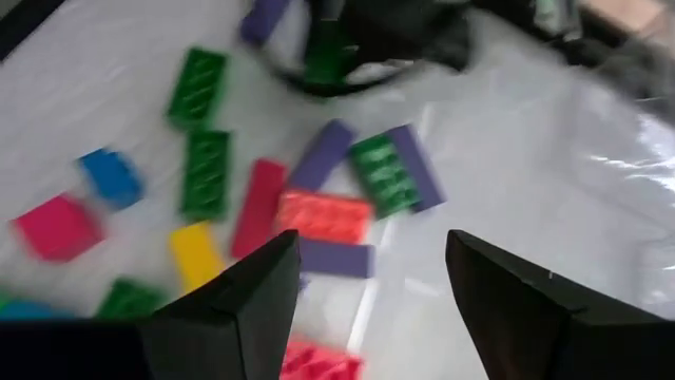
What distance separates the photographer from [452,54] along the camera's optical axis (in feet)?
0.774

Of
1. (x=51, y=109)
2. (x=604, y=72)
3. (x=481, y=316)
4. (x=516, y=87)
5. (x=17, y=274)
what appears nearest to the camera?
(x=481, y=316)

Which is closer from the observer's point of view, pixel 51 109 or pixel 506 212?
pixel 51 109

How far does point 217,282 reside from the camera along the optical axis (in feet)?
0.233

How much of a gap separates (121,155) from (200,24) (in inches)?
5.67

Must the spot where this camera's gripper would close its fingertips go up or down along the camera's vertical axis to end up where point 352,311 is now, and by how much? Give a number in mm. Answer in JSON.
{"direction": "down", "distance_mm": 73}

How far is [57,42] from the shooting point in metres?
0.265

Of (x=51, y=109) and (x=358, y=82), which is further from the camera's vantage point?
(x=358, y=82)

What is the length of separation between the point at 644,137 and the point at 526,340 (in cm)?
47.5

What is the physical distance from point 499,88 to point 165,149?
1.094ft

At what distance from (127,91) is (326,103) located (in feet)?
0.528

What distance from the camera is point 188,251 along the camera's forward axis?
23.0 centimetres

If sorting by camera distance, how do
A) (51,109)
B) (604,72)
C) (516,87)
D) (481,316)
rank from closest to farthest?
(481,316)
(51,109)
(516,87)
(604,72)

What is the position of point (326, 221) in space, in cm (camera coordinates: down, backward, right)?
(2.2, -24.8, -0.7)

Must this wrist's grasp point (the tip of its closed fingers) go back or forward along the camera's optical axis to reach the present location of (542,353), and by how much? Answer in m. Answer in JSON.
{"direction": "back", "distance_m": 0.046}

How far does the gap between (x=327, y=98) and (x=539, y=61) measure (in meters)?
0.267

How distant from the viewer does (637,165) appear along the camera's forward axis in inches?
15.07

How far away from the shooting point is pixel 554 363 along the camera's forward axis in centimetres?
6.1

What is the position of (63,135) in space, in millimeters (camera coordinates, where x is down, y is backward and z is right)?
(-40, -247, -198)

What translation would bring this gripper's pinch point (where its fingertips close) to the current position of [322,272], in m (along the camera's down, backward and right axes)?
(0.041, -0.141, -0.021)

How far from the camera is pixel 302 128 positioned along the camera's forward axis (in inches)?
11.60

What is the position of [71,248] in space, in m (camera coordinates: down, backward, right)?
(0.035, -0.209, -0.164)

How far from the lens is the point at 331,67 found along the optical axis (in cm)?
28.4

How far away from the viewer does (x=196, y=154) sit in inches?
9.59

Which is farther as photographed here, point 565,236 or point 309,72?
point 565,236

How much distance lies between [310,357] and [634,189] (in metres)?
0.389

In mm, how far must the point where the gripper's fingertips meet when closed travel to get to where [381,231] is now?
178
